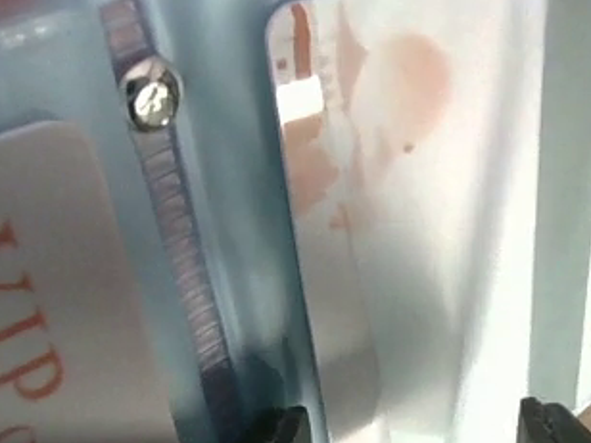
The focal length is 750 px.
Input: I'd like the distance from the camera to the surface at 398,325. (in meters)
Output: about 0.095 meters
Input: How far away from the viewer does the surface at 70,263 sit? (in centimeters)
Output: about 6.4 centimeters
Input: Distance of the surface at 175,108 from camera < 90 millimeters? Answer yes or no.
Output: yes
